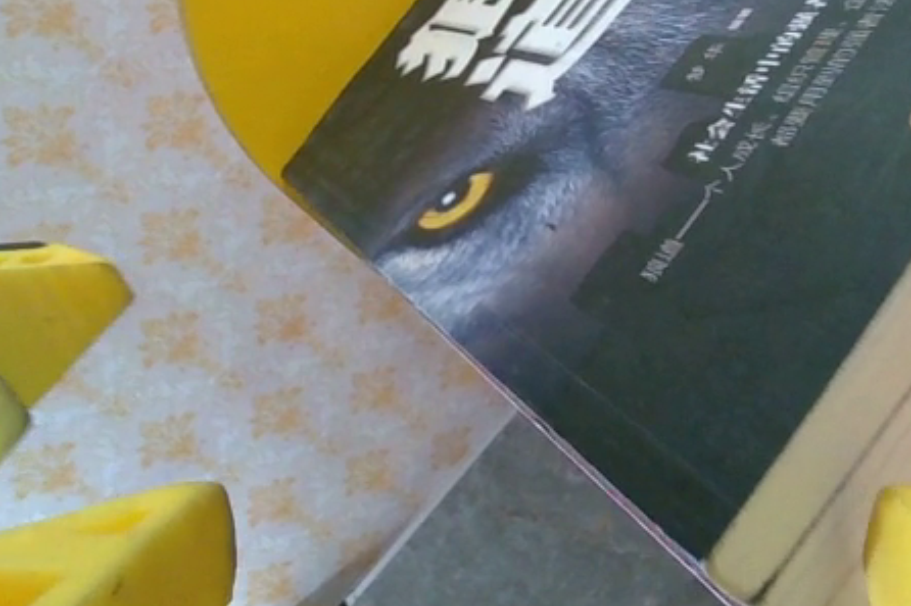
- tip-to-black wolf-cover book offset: right by 21 mm, up by 27 mm, forward by 64 mm
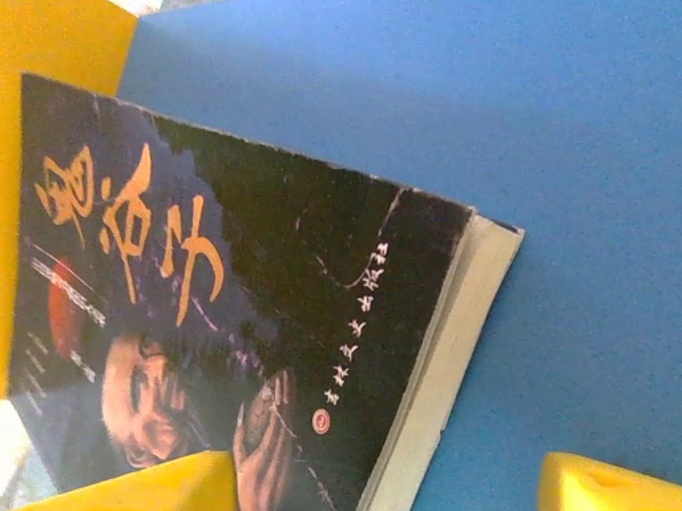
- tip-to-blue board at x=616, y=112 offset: right by 46 mm, up by 58 mm, forward by 40 mm
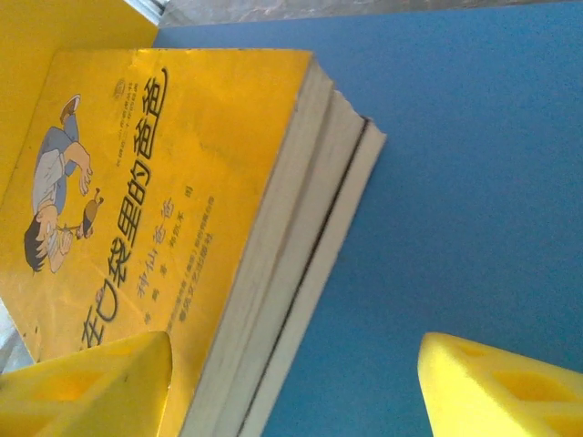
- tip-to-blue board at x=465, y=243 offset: right by 51 mm, up by 18 mm, forward by 24 mm
